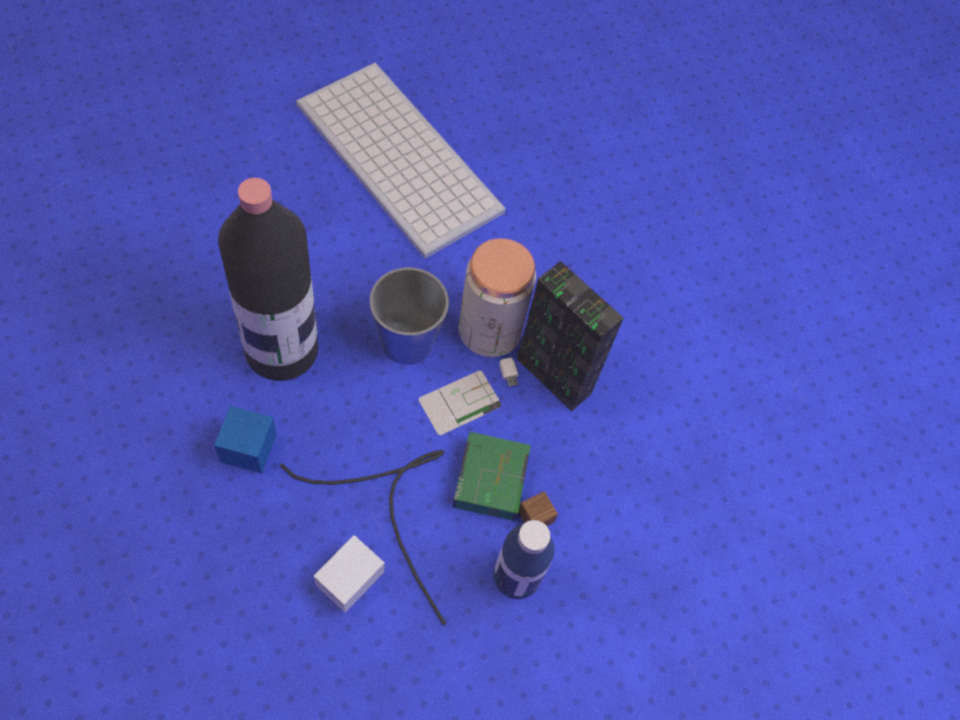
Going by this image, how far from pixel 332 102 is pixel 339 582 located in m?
0.67

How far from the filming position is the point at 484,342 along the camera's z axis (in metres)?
1.22

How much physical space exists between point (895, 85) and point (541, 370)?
0.76 m

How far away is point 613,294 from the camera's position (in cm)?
131.3

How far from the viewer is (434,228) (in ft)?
4.32

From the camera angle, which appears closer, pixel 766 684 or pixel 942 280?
pixel 766 684

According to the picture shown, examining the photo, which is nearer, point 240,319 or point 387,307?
point 240,319

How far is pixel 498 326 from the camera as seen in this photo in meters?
1.18

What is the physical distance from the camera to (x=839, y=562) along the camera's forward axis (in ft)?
3.84

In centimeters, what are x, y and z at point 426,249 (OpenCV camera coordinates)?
(-6.8, -14.0, 130.3)

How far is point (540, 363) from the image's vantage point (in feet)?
3.98

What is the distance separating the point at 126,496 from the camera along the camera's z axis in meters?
1.13

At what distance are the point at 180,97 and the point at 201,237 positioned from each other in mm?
234

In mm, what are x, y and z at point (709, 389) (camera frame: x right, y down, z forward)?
(282, 36, 1261)

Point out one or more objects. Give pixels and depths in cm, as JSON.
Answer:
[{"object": "card", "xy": [460, 402], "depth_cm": 122.2}, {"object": "jar", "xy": [496, 297], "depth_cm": 113.3}]

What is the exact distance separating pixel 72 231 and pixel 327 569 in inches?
21.92

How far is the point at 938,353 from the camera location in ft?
4.32

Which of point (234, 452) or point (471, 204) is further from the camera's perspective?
point (471, 204)
